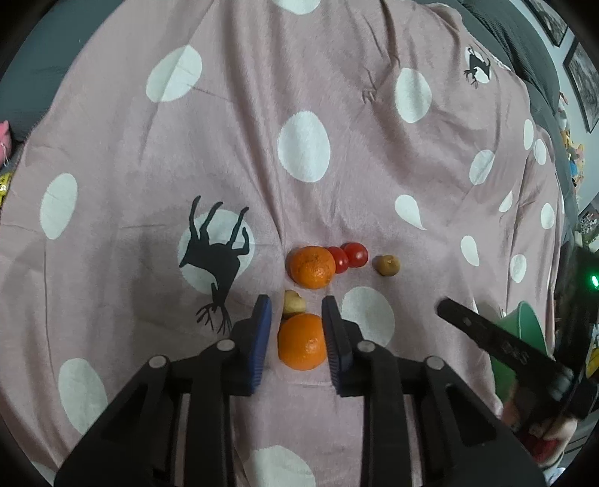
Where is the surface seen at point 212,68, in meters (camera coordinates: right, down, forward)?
(-0.085, -0.173, 0.163)

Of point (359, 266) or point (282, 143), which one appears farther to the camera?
point (359, 266)

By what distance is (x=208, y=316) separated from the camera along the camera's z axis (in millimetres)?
166

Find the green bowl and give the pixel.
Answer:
(524, 329)

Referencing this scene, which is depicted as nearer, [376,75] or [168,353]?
[168,353]

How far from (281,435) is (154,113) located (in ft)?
0.967

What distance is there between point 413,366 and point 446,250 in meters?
0.288

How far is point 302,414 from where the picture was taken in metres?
0.144

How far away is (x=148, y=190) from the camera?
0.548 feet

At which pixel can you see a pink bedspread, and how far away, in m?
(337,112), 0.228 m

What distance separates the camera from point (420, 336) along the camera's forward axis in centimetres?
22.5

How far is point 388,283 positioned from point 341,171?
0.464 ft

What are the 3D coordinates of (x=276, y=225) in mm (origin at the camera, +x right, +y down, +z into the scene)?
(-20, -17, 199)

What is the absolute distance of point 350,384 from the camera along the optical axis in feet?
0.219

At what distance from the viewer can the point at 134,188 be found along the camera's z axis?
6.41 inches

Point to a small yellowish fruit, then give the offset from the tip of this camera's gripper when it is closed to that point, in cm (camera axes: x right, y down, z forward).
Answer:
[292,301], offset (-0.5, 1.1, 5.1)

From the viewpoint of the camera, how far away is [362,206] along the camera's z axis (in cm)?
26.0

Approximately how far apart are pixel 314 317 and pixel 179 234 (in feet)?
0.426

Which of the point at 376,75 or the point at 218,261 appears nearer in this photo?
the point at 218,261

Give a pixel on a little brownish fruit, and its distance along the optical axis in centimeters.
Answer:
[387, 265], 25.0 centimeters

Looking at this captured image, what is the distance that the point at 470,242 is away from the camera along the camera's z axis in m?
0.383
